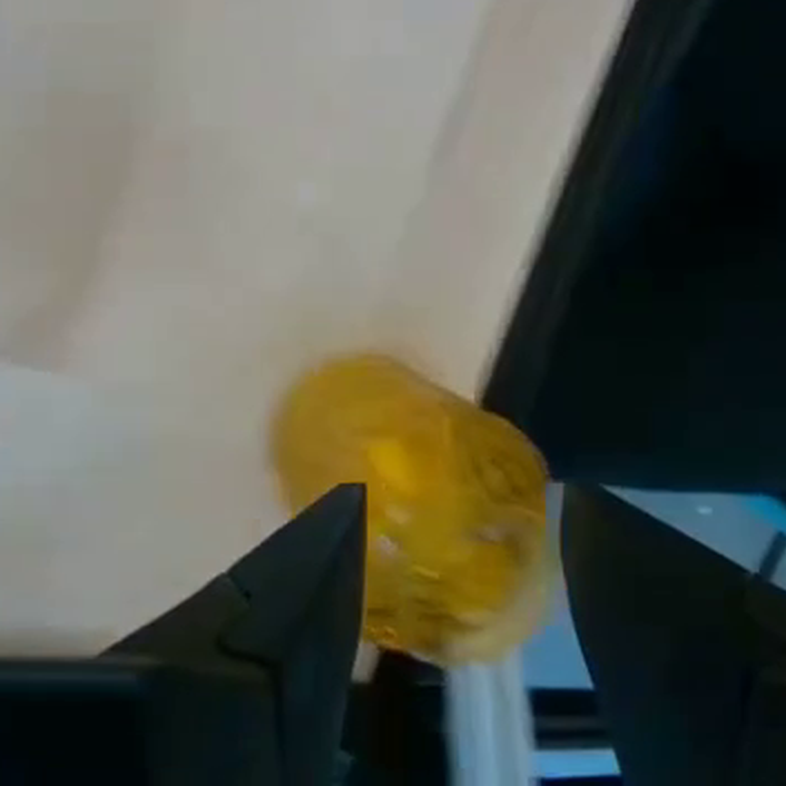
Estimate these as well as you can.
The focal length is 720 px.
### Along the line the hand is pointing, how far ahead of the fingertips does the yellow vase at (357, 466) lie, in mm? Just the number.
92

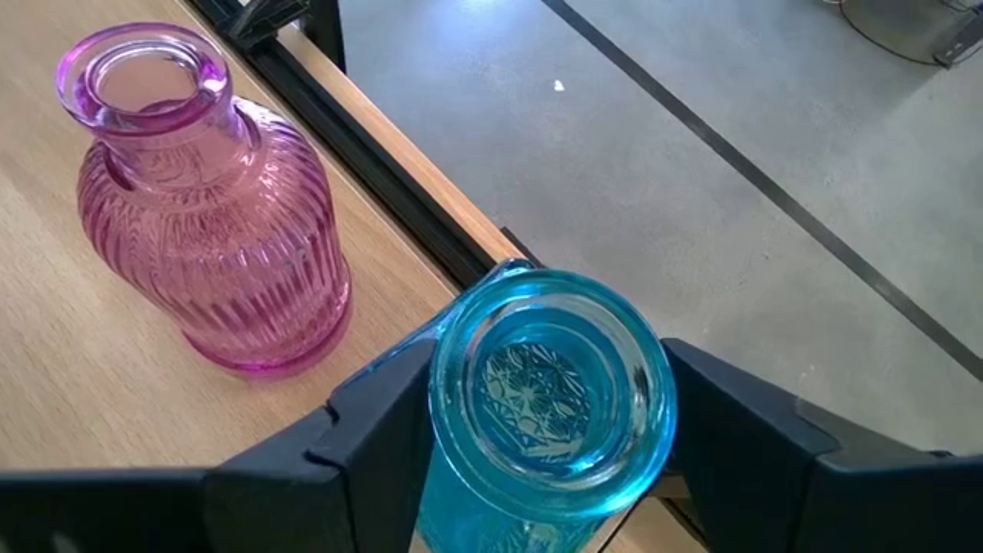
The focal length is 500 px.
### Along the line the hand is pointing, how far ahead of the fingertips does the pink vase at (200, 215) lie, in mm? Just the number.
19

